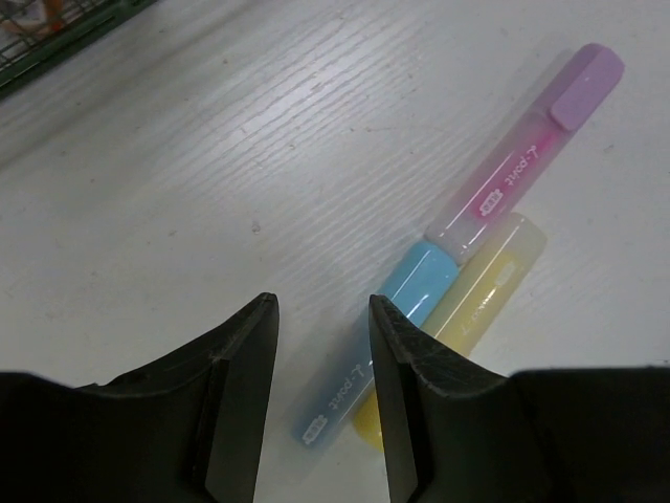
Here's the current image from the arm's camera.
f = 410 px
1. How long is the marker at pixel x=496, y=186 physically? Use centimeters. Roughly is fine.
It comes to about 12 cm.
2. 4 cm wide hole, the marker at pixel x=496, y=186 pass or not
Yes.
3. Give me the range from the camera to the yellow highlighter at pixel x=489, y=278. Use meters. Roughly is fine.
It's about 0.18 m away.
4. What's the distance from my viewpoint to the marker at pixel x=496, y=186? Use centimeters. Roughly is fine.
18 cm.
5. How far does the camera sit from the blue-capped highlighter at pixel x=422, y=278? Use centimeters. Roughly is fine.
It's about 18 cm away.
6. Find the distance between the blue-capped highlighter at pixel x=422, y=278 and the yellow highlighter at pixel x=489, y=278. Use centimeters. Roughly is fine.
About 3 cm, straight-line.
